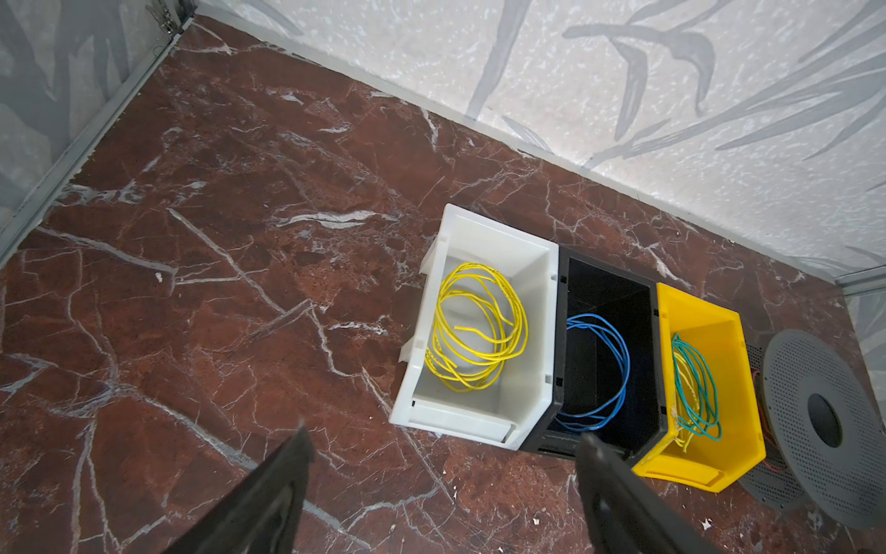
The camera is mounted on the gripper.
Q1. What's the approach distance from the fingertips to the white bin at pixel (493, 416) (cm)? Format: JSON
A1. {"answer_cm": 13.1}

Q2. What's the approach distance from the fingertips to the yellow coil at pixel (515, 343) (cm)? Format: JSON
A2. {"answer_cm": 17.0}

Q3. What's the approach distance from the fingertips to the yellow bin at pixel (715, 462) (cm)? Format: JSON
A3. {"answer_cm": 15.0}

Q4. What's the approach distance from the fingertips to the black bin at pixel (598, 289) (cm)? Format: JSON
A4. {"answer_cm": 24.6}

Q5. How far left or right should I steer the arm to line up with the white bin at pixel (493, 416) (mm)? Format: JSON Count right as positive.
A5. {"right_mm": 49}

